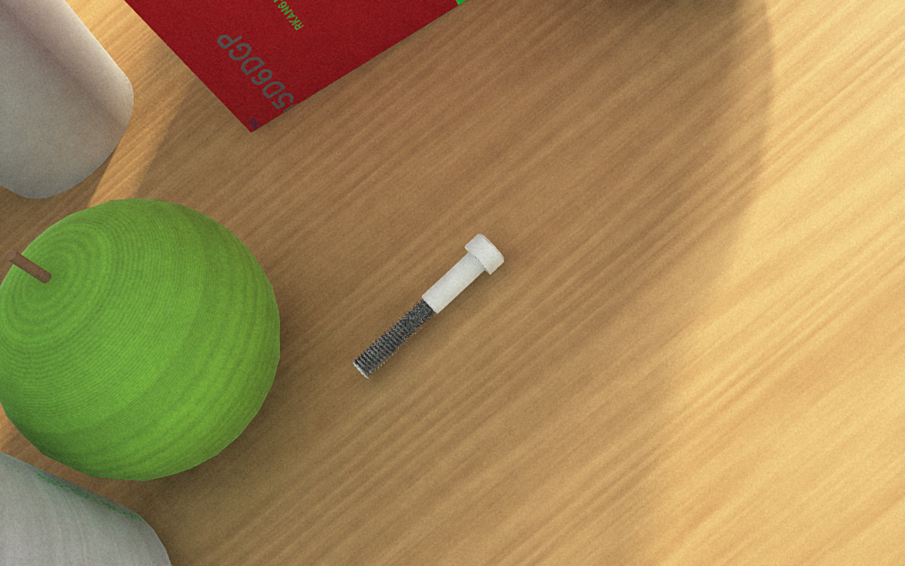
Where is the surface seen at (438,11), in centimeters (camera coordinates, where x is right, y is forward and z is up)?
(-0.4, 29.4, 8.0)

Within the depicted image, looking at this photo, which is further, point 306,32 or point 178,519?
point 306,32

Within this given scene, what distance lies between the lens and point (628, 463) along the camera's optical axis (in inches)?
8.20

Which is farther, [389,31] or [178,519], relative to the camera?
[389,31]

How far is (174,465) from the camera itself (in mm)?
226

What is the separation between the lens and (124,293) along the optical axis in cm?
20.9

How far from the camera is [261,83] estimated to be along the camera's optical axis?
292mm

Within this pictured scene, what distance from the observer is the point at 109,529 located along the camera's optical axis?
22.2 cm

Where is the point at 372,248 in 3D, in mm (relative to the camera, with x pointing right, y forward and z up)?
(-21, 264, 9)

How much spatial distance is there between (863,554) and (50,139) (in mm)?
256

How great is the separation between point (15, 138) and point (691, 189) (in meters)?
0.203

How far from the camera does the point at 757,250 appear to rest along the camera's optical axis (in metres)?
0.219

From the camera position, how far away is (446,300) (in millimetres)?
240

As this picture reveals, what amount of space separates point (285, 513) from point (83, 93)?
15.7cm

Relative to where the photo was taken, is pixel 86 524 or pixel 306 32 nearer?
pixel 86 524

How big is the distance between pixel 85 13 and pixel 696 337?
27.4cm

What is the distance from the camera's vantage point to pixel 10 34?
285 millimetres
